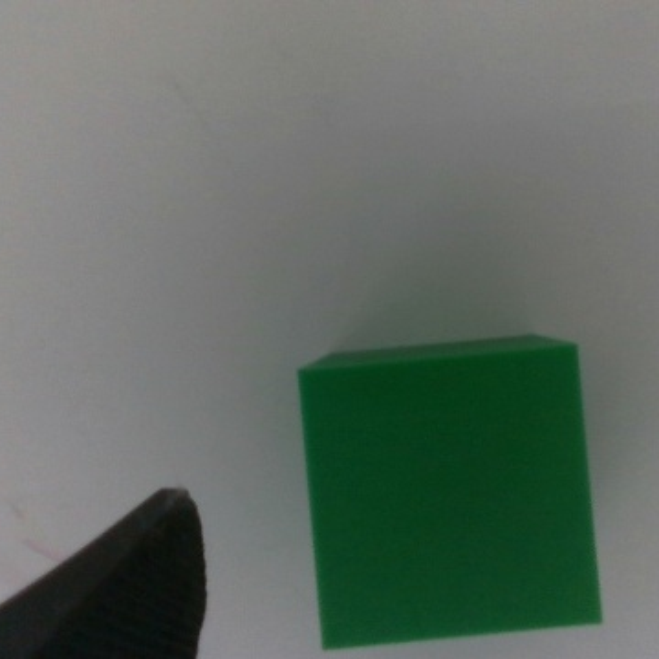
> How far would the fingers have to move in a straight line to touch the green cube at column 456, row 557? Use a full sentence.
The Euclidean distance from the gripper fingertips to the green cube at column 456, row 557 is 3.0 centimeters.
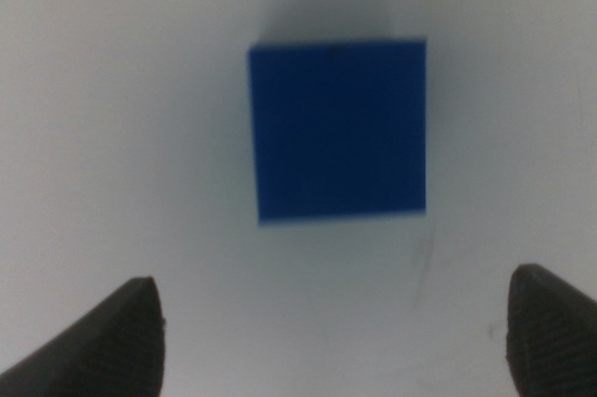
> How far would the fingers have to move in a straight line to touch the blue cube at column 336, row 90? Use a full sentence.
The Euclidean distance from the gripper fingertips to the blue cube at column 336, row 90 is 6.8 centimeters.
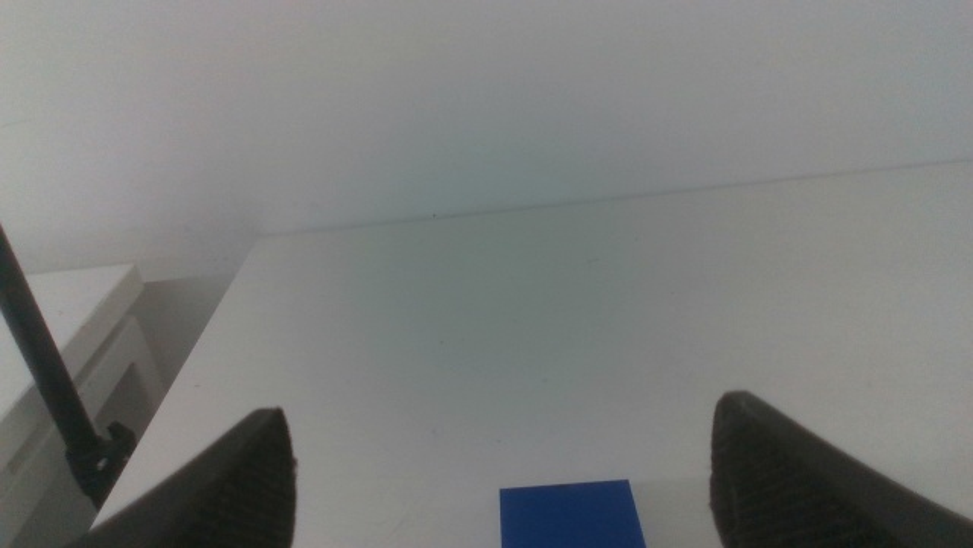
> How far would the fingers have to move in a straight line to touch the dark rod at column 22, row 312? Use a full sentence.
The Euclidean distance from the gripper fingertips to the dark rod at column 22, row 312 is 42.9 centimeters.
